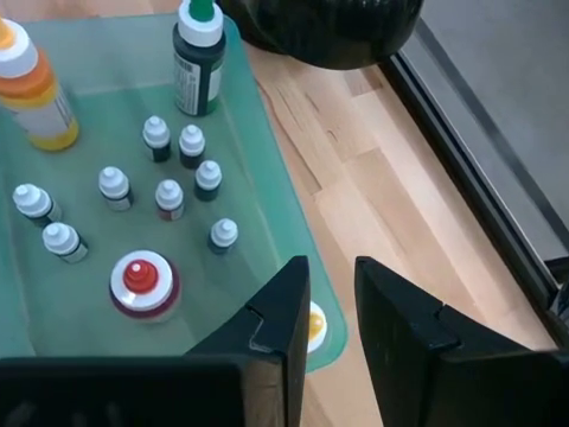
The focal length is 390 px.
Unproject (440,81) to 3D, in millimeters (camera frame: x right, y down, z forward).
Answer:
(669, -567, 1621)

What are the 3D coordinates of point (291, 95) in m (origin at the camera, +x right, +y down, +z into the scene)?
(0.006, -0.108, 0.353)

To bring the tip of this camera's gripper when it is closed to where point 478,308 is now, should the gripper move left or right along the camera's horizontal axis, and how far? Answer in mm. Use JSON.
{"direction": "right", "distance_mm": 154}

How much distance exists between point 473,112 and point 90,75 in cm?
165.4

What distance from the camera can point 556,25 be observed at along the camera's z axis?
1.95 m

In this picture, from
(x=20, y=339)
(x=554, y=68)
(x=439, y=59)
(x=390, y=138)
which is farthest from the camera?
(x=554, y=68)

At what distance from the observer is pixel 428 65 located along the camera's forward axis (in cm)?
163.5

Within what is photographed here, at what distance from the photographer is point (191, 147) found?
27.7cm

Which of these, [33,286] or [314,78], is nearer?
[33,286]

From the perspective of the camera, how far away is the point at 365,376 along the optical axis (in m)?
0.29

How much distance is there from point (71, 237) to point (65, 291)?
46 millimetres

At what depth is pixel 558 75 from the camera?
5.966 ft

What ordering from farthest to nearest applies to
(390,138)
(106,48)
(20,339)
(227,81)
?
(390,138), (227,81), (106,48), (20,339)

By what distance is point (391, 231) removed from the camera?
333mm

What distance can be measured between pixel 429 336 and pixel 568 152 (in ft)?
6.71

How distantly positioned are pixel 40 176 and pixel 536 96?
2.04 metres

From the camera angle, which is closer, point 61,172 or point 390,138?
point 61,172

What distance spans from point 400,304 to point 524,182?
176.4 centimetres

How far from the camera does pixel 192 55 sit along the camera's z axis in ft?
0.83

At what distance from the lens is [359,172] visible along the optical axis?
0.34m

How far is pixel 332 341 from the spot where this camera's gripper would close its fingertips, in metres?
0.14

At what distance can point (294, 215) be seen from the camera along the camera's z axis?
292 mm

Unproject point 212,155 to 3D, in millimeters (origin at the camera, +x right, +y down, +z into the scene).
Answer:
(-57, -46, 312)

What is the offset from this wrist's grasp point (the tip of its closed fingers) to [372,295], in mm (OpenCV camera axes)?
(5, 1, -18)

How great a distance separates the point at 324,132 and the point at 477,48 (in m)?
1.78

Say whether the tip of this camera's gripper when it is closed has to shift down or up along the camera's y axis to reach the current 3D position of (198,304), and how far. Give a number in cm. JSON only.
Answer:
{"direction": "down", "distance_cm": 4.6}

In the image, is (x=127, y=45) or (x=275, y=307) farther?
(x=127, y=45)
